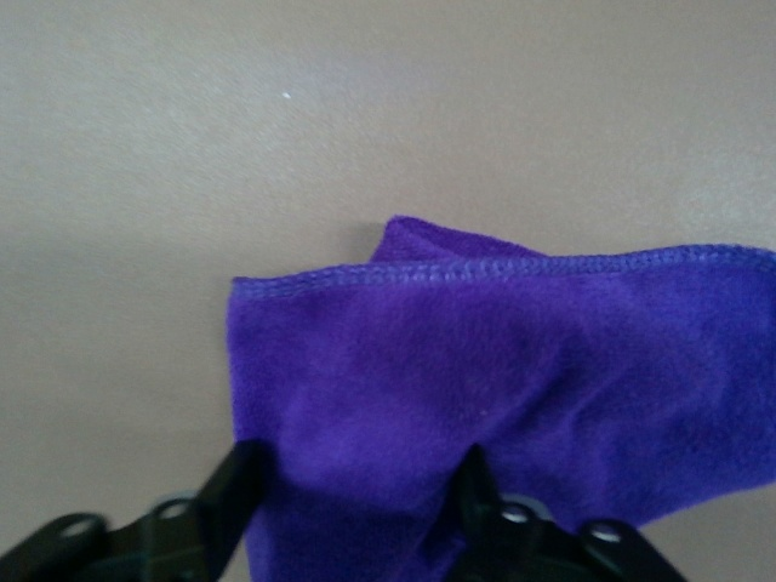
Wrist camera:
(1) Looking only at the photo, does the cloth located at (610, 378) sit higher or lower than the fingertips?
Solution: higher
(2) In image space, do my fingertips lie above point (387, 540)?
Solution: yes
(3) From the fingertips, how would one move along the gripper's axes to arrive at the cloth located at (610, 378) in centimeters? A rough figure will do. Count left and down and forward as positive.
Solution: -8, -4, -2
